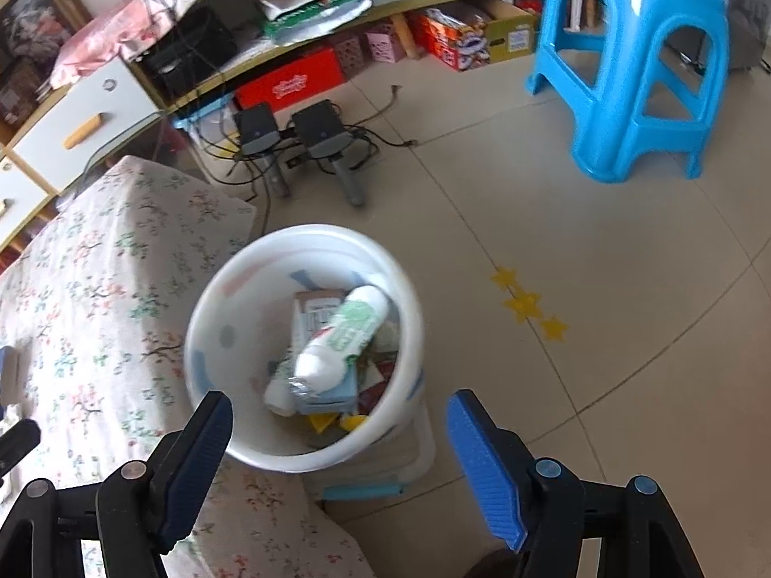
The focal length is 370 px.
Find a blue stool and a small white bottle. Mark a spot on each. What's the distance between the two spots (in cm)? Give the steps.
Blue stool: pixel (617, 141), depth ≈ 49.7 cm
Small white bottle: pixel (320, 370), depth ≈ 27.2 cm
Gap in the image plane ≈ 64.5 cm
Depth gap = 49.7 − 27.2 = 22.5 cm
Distance = √(gap in the image plane² + depth gap²) = √(64.5² + 22.5²) = 68.3 cm
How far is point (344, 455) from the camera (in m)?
0.22
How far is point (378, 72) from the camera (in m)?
0.87
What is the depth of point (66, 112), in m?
0.58
